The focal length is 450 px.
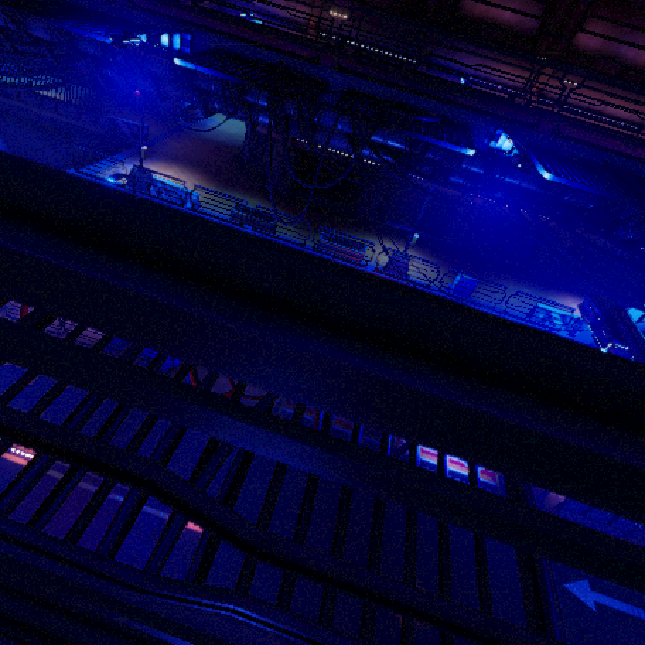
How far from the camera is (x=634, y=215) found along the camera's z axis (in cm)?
1244

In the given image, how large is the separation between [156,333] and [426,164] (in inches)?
565

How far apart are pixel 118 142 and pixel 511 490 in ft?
96.9

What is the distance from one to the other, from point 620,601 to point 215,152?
29635 millimetres

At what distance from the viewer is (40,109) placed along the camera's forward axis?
26.0 metres

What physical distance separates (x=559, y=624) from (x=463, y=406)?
81.7 inches

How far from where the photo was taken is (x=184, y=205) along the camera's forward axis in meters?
21.1

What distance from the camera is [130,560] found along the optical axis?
1300 cm

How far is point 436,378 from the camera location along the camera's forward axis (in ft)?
1.18

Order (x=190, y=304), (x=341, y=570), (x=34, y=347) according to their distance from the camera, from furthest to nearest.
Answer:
(x=341, y=570) > (x=34, y=347) > (x=190, y=304)

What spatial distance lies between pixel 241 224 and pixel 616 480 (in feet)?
70.4

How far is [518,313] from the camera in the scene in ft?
73.2

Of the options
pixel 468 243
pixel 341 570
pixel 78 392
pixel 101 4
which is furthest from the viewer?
pixel 78 392

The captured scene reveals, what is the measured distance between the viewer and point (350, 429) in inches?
773

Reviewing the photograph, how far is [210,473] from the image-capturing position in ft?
6.19

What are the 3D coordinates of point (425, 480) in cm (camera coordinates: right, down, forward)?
(11, 17, 49)

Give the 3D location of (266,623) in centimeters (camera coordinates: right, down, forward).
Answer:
(-10, 53, 78)

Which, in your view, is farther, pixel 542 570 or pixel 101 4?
pixel 101 4

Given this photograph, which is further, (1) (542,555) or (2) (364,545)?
(2) (364,545)

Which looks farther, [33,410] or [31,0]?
[31,0]

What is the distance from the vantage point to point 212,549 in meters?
1.78

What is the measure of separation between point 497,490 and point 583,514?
326 cm

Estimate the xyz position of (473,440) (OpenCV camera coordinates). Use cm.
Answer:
(12, 9, 37)
